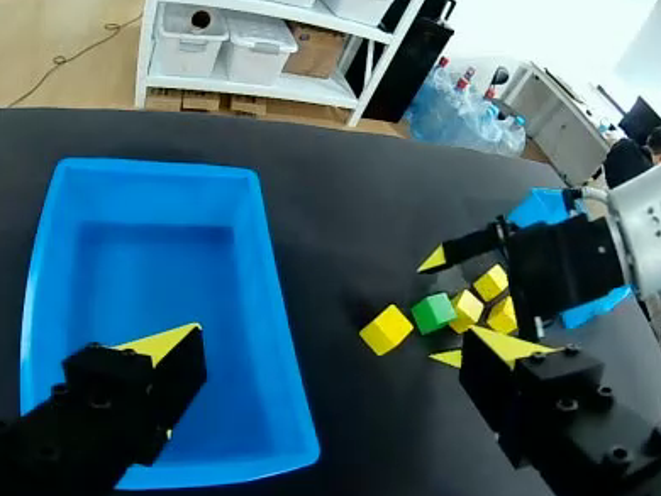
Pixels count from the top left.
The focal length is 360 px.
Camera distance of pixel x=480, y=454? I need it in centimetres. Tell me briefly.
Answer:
Somewhere near 29.0 cm.
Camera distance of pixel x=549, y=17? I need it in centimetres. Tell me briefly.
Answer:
Somewhere near 184.0 cm.
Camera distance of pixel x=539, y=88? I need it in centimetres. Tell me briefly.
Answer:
Somewhere near 235.8 cm.
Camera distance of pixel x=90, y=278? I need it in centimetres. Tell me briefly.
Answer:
Somewhere near 24.3 cm.
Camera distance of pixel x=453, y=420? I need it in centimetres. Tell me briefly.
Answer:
Somewhere near 30.4 cm.
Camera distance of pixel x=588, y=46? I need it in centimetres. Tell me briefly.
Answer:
Somewhere near 207.9 cm.
